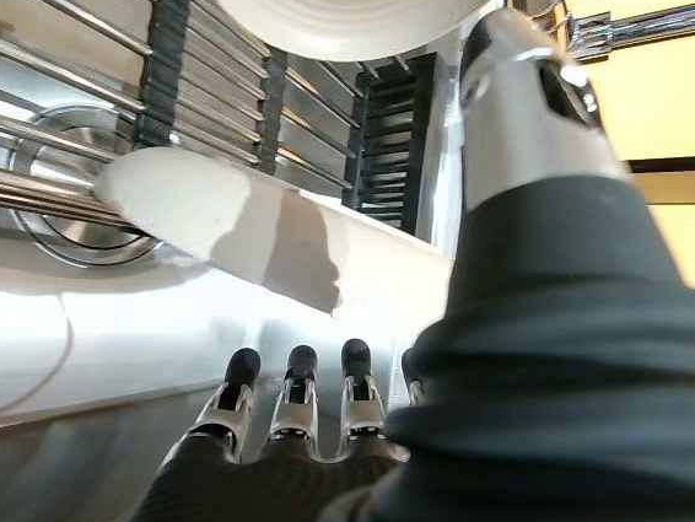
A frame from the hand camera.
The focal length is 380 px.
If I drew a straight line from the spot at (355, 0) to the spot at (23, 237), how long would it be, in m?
Approx. 0.326 m.
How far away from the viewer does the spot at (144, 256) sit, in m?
Approx. 0.292 m.
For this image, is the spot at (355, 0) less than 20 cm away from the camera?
No.
